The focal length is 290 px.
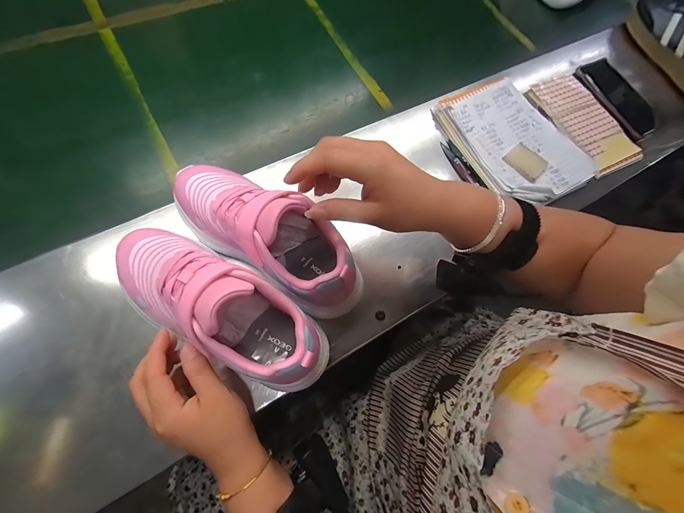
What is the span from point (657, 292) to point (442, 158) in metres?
0.303

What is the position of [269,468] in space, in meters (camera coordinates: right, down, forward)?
(-0.064, 0.187, 0.257)

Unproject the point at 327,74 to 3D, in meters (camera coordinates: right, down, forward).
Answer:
(-0.026, -0.320, 0.511)

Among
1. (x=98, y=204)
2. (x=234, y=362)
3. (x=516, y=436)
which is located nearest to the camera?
(x=516, y=436)

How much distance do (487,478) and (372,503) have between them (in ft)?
0.734

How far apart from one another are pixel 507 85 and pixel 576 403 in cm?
48.6

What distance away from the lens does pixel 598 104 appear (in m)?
0.492

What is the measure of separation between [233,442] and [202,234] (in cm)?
21.3

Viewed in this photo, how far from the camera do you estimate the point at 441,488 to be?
196 mm

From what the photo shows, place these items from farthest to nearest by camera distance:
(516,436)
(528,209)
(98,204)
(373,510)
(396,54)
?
(98,204), (396,54), (373,510), (528,209), (516,436)

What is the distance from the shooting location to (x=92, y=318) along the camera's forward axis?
331 mm

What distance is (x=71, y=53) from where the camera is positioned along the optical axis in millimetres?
782

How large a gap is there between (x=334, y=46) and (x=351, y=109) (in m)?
0.159

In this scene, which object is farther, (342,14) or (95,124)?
(95,124)

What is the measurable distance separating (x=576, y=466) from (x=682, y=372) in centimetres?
7.0

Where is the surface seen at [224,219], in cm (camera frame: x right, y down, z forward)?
(-11.3, -3.6, 28.2)

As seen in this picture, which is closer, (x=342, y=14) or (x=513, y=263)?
(x=513, y=263)

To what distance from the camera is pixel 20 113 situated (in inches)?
30.25

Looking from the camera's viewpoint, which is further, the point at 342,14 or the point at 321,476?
the point at 342,14

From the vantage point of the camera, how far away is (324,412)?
43.2cm

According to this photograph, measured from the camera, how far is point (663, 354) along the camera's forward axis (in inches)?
5.99

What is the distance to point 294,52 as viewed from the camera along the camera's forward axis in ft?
1.739

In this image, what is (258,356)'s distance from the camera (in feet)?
0.949
